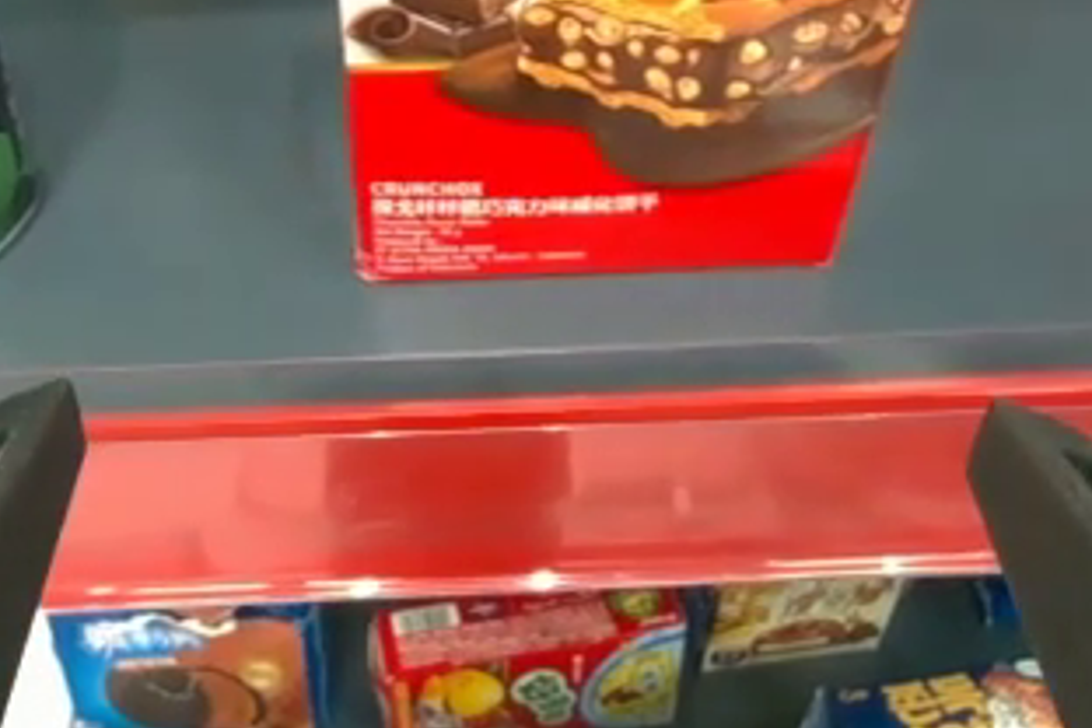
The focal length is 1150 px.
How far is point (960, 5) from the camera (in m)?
0.292
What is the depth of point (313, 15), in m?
0.297
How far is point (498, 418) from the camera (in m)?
0.210
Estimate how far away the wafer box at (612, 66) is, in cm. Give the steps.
True size ≈ 9.1 cm
Endpoints: (348, 66), (890, 66)
Apparent size = 890 − 348 = 542 px
Distance = focal length × true size ÷ apparent size = 1150 × 9.1 ÷ 542 = 19.3 cm
